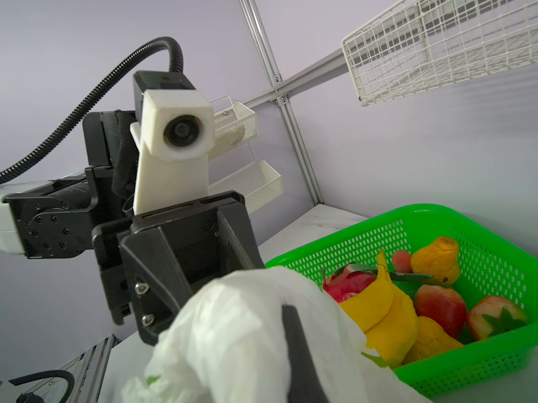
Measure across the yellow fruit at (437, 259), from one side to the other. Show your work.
True span ≈ 6.0 cm
Edges: (432, 275), (446, 237)
Span in pixels = √((446 − 432)² + (275 − 237)²) = 40 px
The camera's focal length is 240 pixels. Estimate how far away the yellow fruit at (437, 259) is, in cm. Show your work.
Distance = focal length × true span / span in pixels = 240 × 6.0 / 40 = 36.0 cm
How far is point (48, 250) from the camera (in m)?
0.220
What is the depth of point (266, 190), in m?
0.642
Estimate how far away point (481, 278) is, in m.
0.341
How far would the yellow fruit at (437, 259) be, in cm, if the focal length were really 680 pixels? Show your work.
Distance = focal length × true span / span in pixels = 680 × 6.0 / 40 = 102.0 cm
